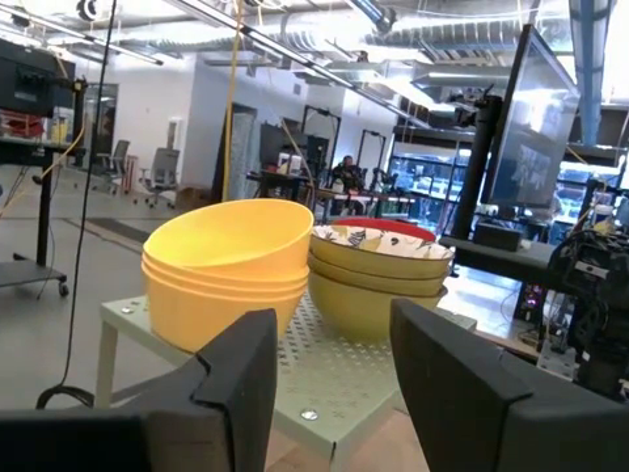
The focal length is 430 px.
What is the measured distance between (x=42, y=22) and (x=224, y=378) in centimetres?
612.3

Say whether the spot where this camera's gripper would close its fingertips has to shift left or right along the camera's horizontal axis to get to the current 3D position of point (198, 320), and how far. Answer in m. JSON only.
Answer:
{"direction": "left", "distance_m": 0.077}

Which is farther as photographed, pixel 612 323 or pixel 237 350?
pixel 612 323

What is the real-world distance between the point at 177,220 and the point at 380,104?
5005mm

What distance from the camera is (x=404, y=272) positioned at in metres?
0.309

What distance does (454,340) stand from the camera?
8.1 centimetres

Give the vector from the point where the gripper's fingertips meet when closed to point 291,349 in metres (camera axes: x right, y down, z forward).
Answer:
(-0.021, 0.061, 0.193)

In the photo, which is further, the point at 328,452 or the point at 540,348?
the point at 540,348

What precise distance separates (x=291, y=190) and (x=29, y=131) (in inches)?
105.37

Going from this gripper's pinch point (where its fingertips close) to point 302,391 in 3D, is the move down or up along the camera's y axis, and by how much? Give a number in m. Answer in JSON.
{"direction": "down", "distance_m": 0.071}

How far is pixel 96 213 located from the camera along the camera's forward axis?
4.943 m

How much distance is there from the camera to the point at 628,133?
14.391 ft

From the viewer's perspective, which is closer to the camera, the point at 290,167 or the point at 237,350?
the point at 237,350

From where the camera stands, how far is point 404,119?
16.556 ft

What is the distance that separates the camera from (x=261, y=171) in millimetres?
4583

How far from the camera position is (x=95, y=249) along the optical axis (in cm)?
362.1

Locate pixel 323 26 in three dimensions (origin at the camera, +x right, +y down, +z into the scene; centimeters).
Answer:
(8.2, -218.6, 445.4)

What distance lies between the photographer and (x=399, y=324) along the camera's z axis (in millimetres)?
100

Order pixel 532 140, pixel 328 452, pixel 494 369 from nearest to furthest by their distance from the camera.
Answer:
pixel 494 369 < pixel 328 452 < pixel 532 140

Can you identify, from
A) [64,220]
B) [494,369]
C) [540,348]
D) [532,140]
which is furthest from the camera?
[64,220]

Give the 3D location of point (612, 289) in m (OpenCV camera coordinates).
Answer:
(0.386, 0.069, 0.568)

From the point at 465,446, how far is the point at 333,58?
5340 millimetres

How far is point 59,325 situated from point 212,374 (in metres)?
2.604

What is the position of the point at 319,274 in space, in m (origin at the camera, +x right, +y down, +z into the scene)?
(0.003, 0.029, 0.324)

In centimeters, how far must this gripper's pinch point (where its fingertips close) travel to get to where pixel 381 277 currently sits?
20.3

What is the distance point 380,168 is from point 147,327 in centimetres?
502.1

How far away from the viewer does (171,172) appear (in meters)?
5.649
